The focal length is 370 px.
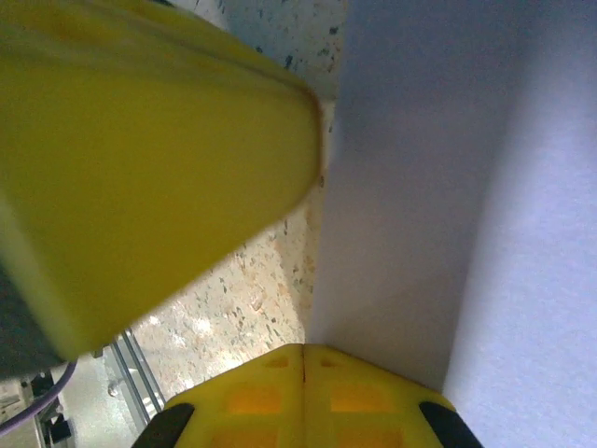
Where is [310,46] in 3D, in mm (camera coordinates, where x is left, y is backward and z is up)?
(-2, -80, 40)

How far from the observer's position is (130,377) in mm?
246

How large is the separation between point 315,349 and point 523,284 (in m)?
0.047

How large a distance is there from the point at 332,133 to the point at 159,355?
0.551 feet

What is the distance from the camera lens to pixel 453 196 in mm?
61

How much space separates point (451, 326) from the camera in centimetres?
6.6

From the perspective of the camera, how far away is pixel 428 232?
6.5cm

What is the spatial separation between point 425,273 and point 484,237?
0.041 ft

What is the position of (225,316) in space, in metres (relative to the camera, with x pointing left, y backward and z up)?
(0.027, -0.130, -0.032)

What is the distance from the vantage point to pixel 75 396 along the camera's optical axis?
1.597 ft

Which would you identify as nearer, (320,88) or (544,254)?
(544,254)

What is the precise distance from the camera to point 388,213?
2.76 inches

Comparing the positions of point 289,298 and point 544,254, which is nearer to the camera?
point 544,254

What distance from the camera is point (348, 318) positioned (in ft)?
0.269

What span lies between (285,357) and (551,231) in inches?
2.25

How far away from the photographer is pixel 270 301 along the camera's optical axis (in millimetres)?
107

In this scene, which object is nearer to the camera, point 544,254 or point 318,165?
point 544,254

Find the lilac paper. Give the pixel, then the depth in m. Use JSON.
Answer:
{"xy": [420, 187], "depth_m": 0.065}
